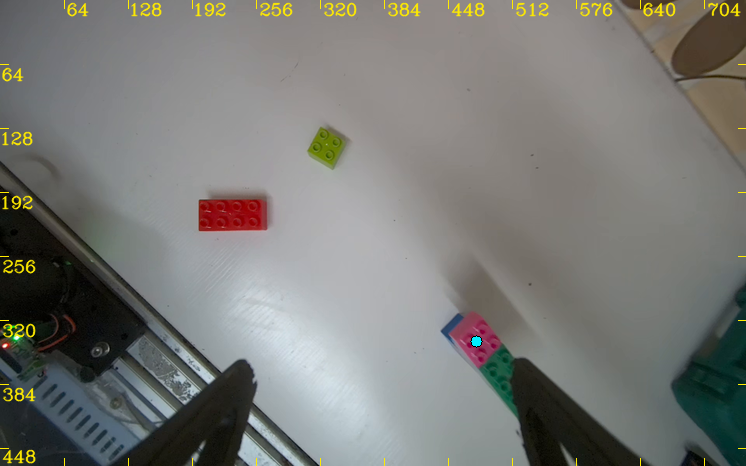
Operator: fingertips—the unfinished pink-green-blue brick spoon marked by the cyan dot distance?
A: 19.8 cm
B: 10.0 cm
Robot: A
